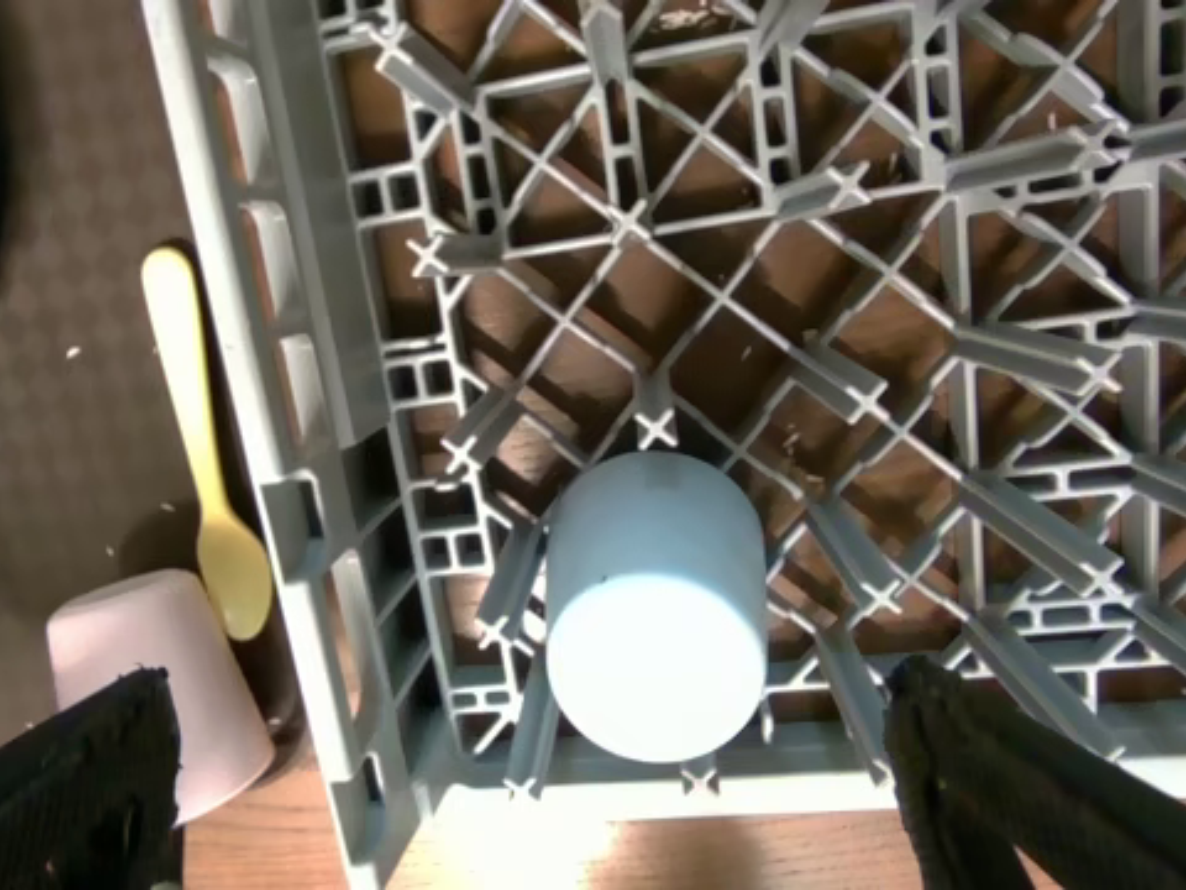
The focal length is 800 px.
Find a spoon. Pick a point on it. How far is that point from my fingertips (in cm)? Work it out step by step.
Where the fingertips would meet: at (514, 736), depth ≈ 9.5 cm
Spoon: at (235, 564), depth ≈ 33.2 cm
Ahead = object depth - fingertip depth = 33.2 - 9.5 = 23.7 cm
Right of the fingertips ≈ -11.6 cm
Down from the fingertips ≈ 1.6 cm
Straight-line distance = sqrt(ahead^2 + right^2 + down^2) = sqrt(23.7^2 + (-11.6)^2 + 1.6^2) = 26.4 cm
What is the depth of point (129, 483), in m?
0.339
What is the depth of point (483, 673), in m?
0.326
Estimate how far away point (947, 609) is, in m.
0.288
